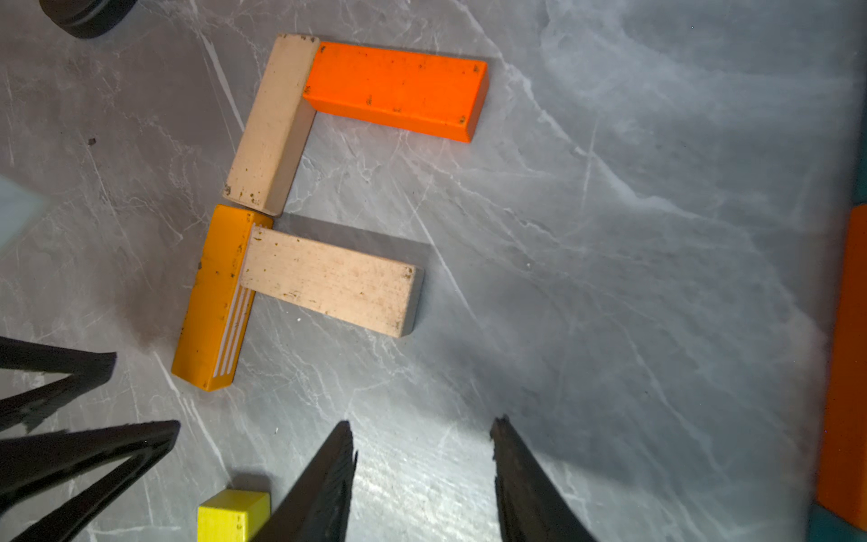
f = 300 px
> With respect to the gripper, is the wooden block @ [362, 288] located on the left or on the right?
left
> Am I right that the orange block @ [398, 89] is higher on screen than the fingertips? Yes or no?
yes
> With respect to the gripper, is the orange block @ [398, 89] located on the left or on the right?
left
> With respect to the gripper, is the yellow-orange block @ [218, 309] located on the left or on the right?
left
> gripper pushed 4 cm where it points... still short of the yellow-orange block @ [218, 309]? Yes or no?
yes
